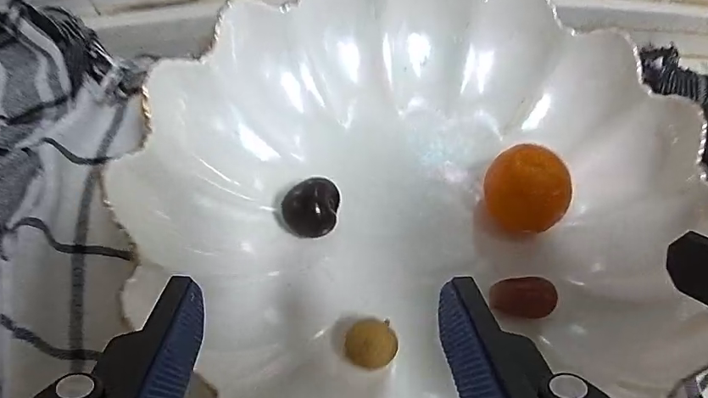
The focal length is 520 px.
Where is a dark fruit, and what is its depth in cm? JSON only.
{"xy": [309, 207], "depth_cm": 23.7}
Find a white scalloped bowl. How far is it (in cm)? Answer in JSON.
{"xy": [394, 92], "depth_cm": 30.0}
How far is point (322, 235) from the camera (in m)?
0.244
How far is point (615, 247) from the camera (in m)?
0.230
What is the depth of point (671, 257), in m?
0.126
